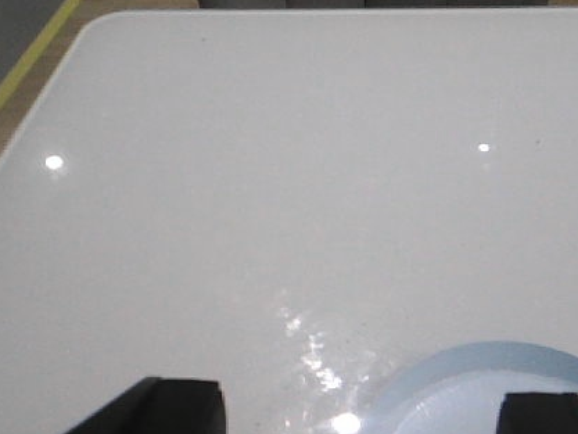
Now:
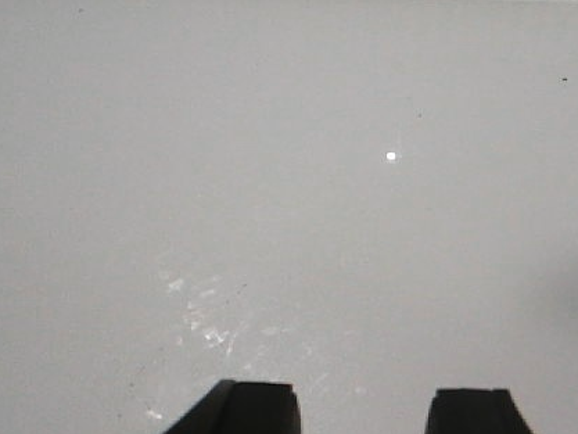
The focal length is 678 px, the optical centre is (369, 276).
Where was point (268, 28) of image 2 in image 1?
[380, 52]
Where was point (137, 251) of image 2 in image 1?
[261, 287]
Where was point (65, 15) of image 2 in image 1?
[189, 45]
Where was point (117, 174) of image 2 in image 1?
[240, 207]
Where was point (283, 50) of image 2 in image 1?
[396, 75]
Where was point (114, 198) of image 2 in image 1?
[238, 233]
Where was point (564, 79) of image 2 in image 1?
out of view
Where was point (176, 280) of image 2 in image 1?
[298, 318]
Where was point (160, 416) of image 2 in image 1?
out of view
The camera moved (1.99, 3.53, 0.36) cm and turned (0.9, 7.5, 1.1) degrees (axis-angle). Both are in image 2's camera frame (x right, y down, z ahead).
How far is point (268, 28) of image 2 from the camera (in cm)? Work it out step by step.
Match in image 1: (380, 52)
Lens distortion: small
With the camera's turn undone = (380, 52) rotated by (-0.9, -7.5, -1.1) degrees = (287, 63)
Parallax in y = 63 - 28 = 35 px
Pixels from centre = 63 - 276 = -213 px
Depth = (focal length × move down - pixels from centre × move ahead) / parallax = (678 × 3.53 - (-213) × 0.36) / 35 = (2393.34 - (-76.68)) / 35 = 2470.02 / 35 = 70.6 cm
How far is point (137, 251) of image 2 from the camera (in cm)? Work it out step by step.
Match in image 1: (261, 287)
Lens distortion: small
With the camera's turn undone = (261, 287) rotated by (-0.9, -7.5, -1.1) degrees = (168, 301)
Parallax in y = 301 - 251 = 50 px
Pixels from centre = 301 - 276 = 25 px
Depth = (focal length × move down - pixels from centre × move ahead) / parallax = (678 × 3.53 - 25 × 0.36) / 50 = (2393.34 - 9) / 50 = 2384.34 / 50 = 47.7 cm
